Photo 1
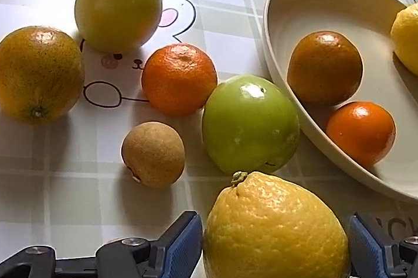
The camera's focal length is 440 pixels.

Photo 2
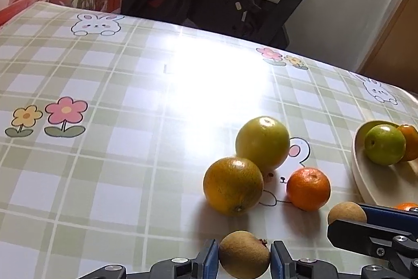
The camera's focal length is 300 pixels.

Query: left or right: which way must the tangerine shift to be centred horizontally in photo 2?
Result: left
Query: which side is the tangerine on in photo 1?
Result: right
